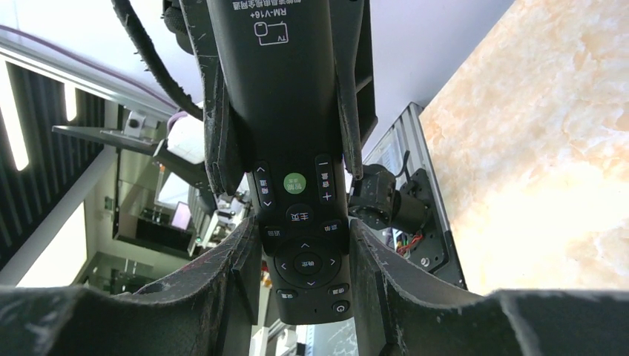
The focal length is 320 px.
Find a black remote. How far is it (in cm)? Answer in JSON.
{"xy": [274, 35], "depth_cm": 10.5}
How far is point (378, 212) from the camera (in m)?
0.482
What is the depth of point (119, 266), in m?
4.054
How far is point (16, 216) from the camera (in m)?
3.097
